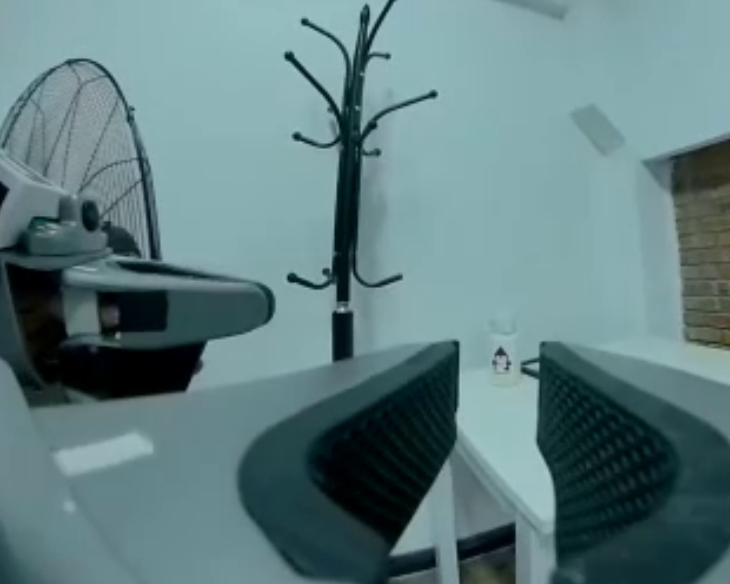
Estimate how far from the lens the surface at (x=304, y=123) is.
approximately 966 mm
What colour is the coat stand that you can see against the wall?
The coat stand is black.
How far is the surface at (x=495, y=45) from where the picture was taken?
approximately 974 mm
Depth of the small white cup @ (x=505, y=352) from the viewer?
approximately 820 mm
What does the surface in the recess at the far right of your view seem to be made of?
It seems to be made of brick.
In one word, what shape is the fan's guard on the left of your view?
Round
Calculate the distance from the small white cup @ (x=505, y=352) to the surface at (x=274, y=187).
approximately 727 mm
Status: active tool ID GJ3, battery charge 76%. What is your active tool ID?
My active tool ID is GJ3.
